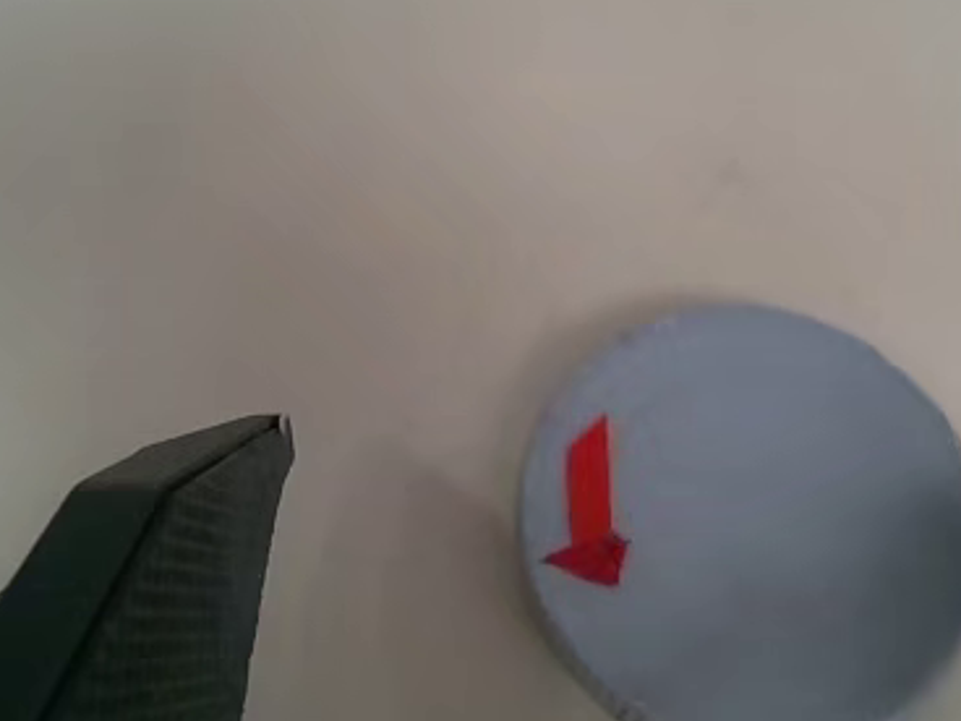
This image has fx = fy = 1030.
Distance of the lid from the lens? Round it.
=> approximately 0.11 meters
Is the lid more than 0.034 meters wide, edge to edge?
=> yes
